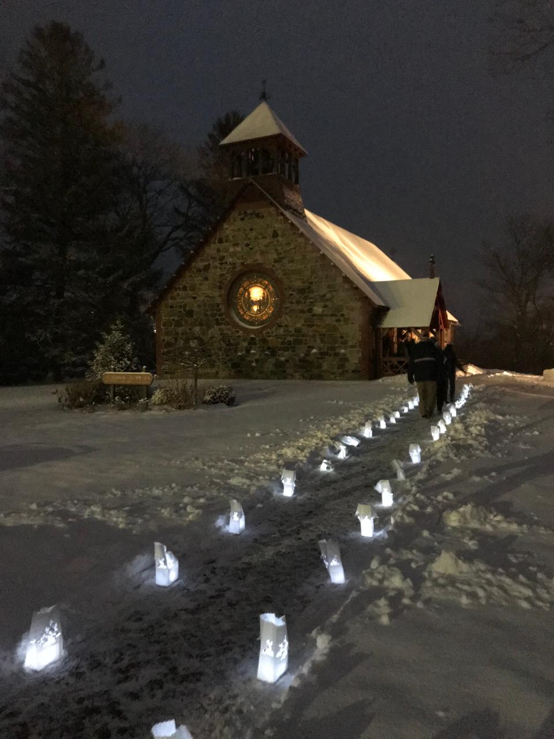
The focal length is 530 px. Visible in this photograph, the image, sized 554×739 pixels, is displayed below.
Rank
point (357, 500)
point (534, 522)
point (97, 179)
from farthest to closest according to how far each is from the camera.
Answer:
point (97, 179)
point (357, 500)
point (534, 522)

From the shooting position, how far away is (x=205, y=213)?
3625 centimetres

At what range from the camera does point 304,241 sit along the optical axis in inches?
800

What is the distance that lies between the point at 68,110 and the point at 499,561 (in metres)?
29.2

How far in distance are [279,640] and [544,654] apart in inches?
52.6

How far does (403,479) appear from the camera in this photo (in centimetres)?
622

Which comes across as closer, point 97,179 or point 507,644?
point 507,644

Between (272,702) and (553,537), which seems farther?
(553,537)

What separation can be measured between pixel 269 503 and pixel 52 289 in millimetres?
23851

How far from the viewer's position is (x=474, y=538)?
4.17m

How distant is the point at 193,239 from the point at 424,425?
29262 millimetres

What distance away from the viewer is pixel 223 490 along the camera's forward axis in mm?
5816

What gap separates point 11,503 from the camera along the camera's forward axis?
17.3ft

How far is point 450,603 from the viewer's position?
3.19m

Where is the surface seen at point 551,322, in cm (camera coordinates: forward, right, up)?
(4097, 2137, 366)

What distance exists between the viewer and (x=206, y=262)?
21859 millimetres

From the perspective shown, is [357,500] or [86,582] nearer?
[86,582]

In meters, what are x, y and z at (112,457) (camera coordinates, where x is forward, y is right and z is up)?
(7.39, -2.30, -1.23)

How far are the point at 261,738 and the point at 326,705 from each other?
320mm

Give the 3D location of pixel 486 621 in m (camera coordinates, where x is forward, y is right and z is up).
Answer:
(2.97, 1.18, -1.42)

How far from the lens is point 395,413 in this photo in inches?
442

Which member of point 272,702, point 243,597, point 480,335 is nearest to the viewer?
point 272,702

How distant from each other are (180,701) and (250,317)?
19.1m
